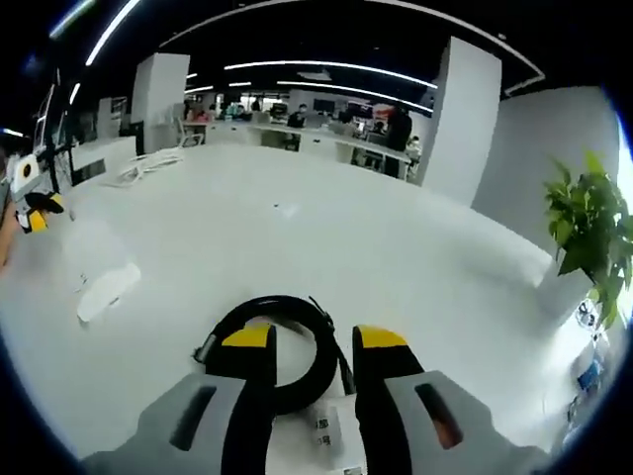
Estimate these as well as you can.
Of the spot at (291, 380) and the spot at (358, 251), nearest the camera position is the spot at (291, 380).
The spot at (384, 280) appears at a camera distance of 24.5 centimetres.
The photo places the spot at (183, 121) at a depth of 255.1 centimetres.
From the camera's viewpoint, the farther of the spot at (280, 215) and the spot at (244, 143) is the spot at (244, 143).
As the crow flies, the spot at (291, 380) to the spot at (384, 280) is 16.5 centimetres.
The spot at (244, 143) lies at a distance from the spot at (280, 215) of about 234.9 centimetres.
The spot at (183, 121) lies at a distance from the spot at (278, 235) of about 363.1 centimetres.
